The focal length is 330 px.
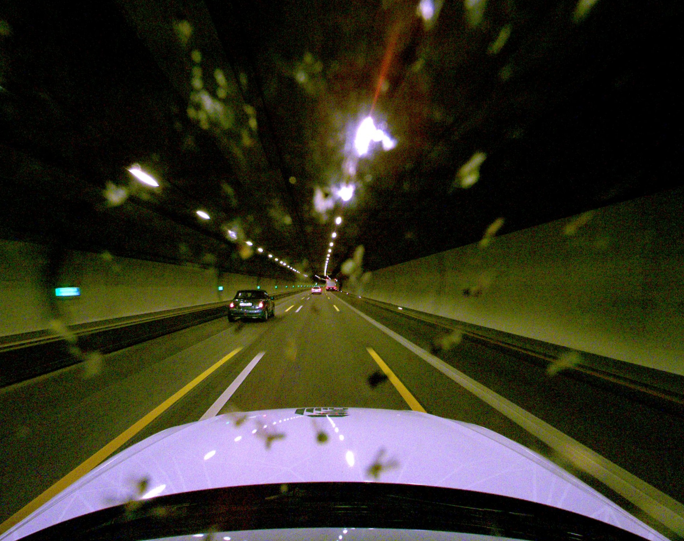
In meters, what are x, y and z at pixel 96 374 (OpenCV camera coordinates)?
(-4.38, 1.82, 5.40)

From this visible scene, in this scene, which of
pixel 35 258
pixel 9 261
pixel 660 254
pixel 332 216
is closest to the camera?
pixel 660 254

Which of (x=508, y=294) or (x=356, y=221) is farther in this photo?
(x=356, y=221)

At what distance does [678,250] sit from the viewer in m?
5.80

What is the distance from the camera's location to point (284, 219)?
18457 millimetres

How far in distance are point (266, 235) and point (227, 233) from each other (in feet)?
10.1

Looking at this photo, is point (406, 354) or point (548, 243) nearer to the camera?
point (406, 354)

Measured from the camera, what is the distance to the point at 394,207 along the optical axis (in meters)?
15.5

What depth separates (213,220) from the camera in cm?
1675

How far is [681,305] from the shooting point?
5668 millimetres

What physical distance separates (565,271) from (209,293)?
2659 cm

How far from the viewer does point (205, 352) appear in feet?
24.2

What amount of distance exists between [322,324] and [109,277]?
34.7 ft

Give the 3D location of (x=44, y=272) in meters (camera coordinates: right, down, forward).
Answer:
(-10.77, 0.04, 10.94)

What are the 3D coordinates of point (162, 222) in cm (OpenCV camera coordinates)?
(-901, -238, 1570)

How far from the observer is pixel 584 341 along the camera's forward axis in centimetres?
724

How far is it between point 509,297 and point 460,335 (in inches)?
82.4

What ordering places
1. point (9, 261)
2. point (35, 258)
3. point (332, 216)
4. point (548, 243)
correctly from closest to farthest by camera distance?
1. point (548, 243)
2. point (9, 261)
3. point (35, 258)
4. point (332, 216)

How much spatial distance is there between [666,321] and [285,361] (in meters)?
6.70

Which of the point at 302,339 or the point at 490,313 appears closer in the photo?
the point at 302,339

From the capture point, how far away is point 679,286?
227 inches

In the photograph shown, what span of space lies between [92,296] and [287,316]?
8.63m

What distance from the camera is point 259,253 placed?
33.6 m
